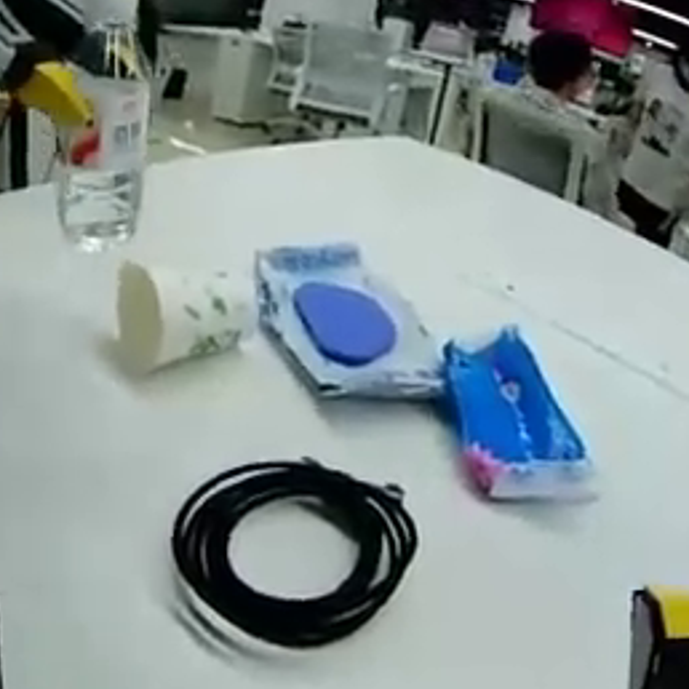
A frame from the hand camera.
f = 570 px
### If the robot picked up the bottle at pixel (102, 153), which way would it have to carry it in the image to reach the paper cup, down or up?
Down.

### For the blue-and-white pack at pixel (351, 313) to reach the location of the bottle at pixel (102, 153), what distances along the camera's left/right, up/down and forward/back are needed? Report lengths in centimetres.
Left 15.9 centimeters / up 8.7 centimeters / back 15.7 centimeters.

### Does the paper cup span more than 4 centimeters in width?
Yes.

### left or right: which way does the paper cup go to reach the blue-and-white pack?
Right.

